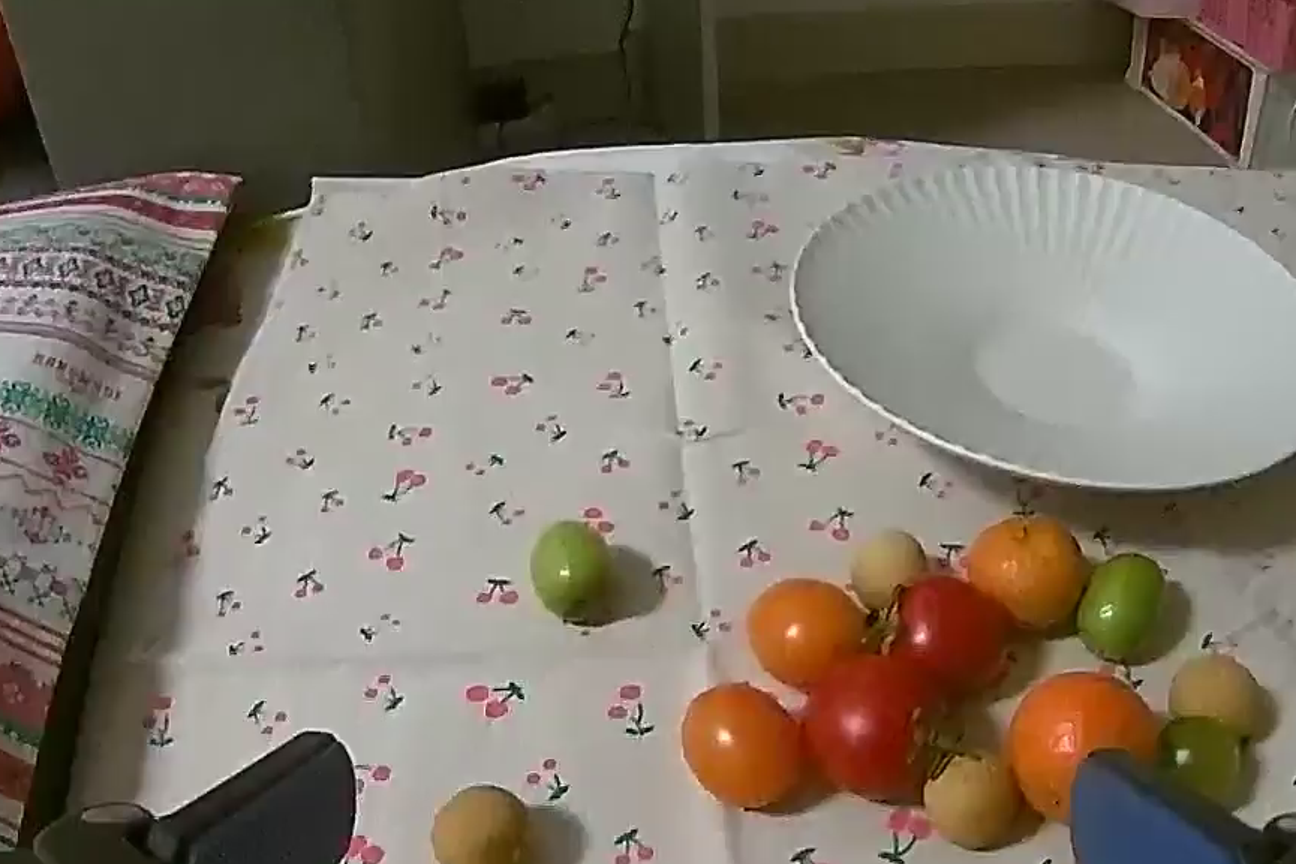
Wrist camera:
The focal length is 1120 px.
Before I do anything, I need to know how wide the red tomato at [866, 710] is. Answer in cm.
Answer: I'd estimate 3.3 centimetres.
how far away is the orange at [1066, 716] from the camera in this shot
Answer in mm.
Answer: I'd estimate 275 millimetres.
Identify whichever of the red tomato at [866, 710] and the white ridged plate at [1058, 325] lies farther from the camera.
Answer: The white ridged plate, it's more distant.
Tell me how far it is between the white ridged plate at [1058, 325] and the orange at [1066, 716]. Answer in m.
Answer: Just about 0.221 metres.
